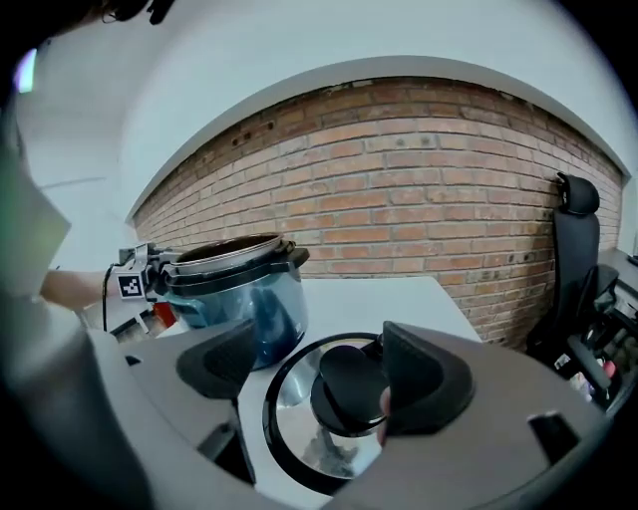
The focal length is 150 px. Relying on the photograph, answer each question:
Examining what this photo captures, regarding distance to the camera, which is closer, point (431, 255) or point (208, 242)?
point (431, 255)

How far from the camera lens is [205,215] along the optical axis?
717 mm

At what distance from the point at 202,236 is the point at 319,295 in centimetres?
78.6

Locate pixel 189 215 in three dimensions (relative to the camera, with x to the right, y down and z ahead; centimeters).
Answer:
(-80.4, -20.9, 77.1)

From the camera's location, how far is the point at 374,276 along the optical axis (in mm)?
528

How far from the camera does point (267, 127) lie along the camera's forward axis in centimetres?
49.1

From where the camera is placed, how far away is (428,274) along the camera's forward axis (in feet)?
1.53

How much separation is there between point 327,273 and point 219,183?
0.67 meters

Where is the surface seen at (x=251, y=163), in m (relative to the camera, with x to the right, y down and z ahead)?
(-0.277, -0.356, 0.553)

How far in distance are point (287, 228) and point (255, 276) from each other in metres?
0.41

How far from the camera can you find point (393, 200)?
44.7cm

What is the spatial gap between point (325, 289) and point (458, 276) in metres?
0.50

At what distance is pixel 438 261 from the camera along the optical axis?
0.45m

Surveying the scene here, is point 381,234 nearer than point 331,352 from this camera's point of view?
No

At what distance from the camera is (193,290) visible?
0.15m

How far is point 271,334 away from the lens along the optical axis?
0.22m

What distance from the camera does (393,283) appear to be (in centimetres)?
45.7

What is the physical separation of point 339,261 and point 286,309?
0.35 m

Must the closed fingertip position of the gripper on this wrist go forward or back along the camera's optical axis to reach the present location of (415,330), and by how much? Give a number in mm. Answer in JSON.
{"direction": "back", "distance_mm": 45}

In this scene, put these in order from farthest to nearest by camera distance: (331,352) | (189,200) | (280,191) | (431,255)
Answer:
1. (189,200)
2. (280,191)
3. (431,255)
4. (331,352)

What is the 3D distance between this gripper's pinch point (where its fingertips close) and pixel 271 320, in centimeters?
13.9

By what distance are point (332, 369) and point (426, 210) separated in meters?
0.51

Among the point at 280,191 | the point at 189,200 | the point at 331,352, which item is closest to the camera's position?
the point at 331,352

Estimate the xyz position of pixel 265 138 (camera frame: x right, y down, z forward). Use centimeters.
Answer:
(-20.8, -43.8, 50.6)

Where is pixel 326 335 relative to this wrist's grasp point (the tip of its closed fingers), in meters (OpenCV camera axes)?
(0.025, 0.130, 0.189)

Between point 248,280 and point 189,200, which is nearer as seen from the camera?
point 248,280

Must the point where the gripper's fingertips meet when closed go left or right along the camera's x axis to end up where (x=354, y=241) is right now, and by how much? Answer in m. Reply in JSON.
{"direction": "right", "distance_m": 0.134}
